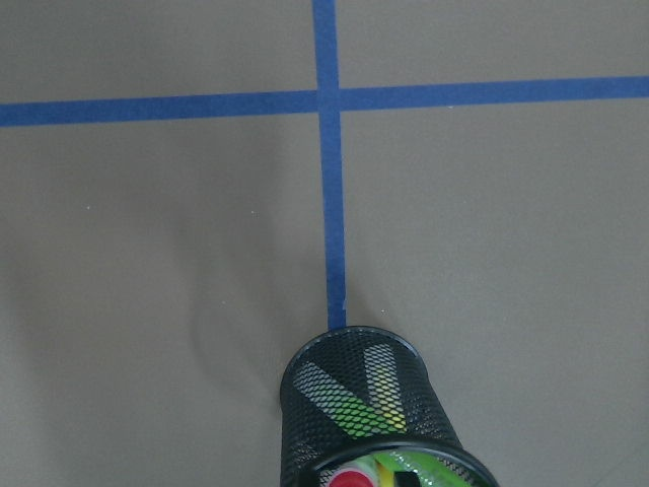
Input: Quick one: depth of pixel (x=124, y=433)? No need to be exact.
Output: Roughly 0.26 m from the viewpoint.
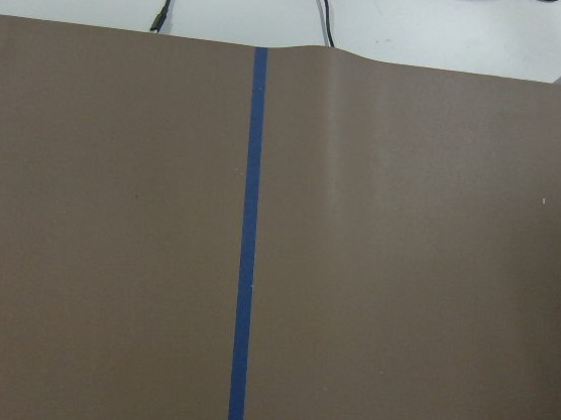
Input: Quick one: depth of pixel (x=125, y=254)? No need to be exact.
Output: Roughly 0.33 m from the viewpoint.
